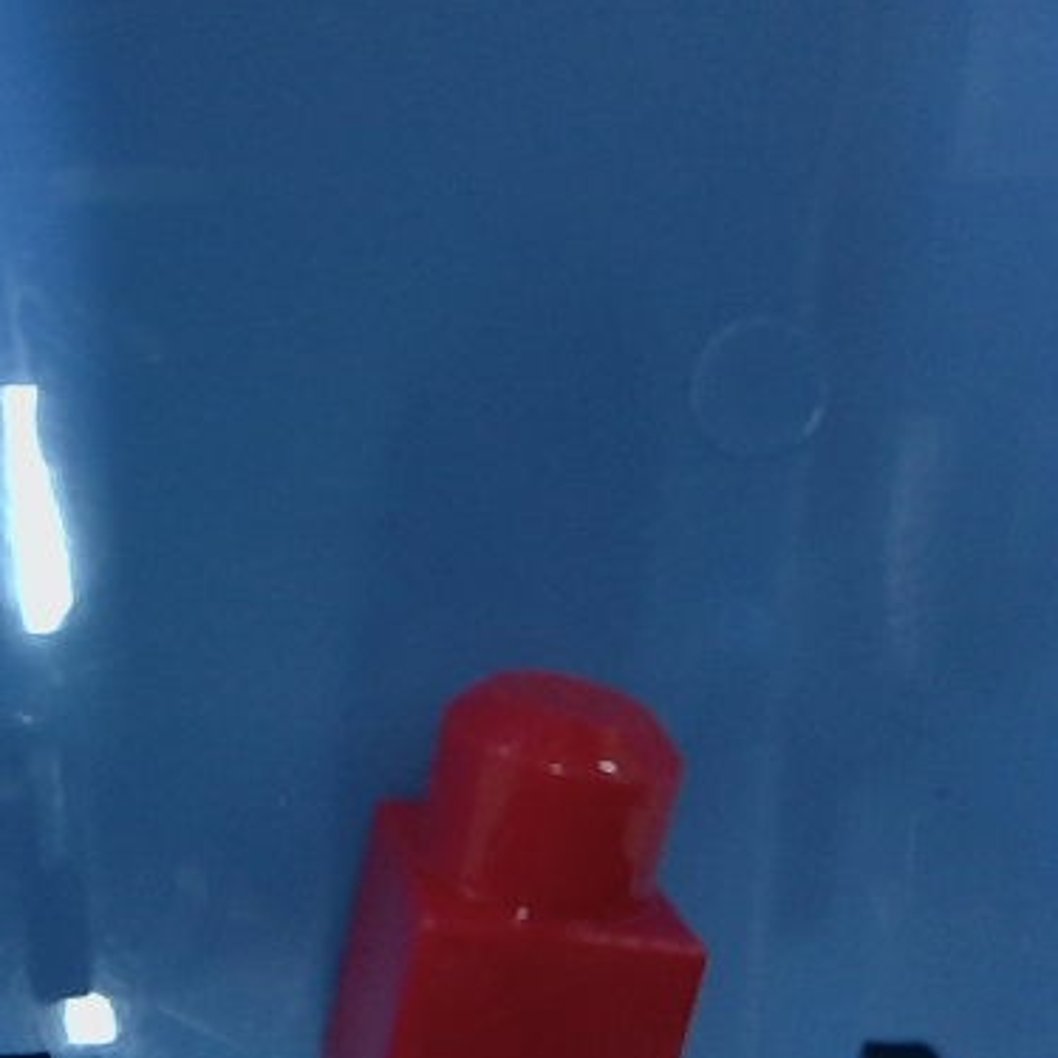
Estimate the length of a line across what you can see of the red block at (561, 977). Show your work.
Actual size ≈ 4.0 cm
Edge pixels: (349, 935), (693, 1004)
Size in the image = sqrt((693 - 349)^2 + (1004 - 935)^2) = 351 px
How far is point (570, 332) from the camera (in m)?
0.145
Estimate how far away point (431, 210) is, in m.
0.139
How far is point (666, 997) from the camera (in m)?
0.135
